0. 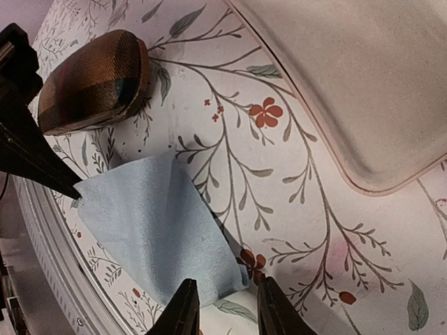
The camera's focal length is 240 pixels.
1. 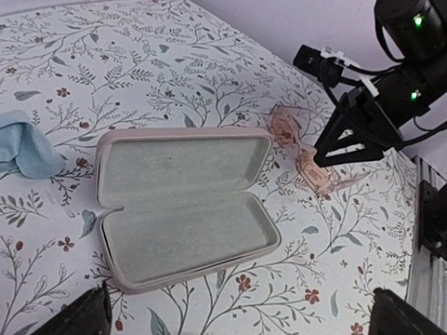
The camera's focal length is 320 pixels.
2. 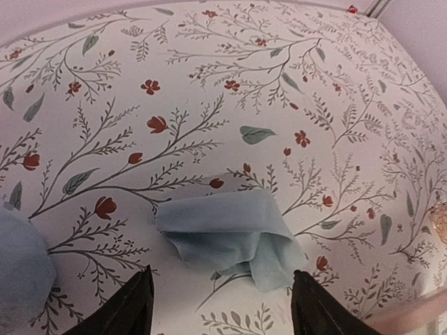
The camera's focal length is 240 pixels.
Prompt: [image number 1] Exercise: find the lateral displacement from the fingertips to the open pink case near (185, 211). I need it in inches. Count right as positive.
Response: -2.0

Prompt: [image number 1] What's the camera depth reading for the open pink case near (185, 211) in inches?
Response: 11.3

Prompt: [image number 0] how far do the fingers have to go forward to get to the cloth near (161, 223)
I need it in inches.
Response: 1.1

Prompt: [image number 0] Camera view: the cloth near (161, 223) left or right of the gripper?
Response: left

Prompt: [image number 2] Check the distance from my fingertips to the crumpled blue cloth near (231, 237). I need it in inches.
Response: 2.0

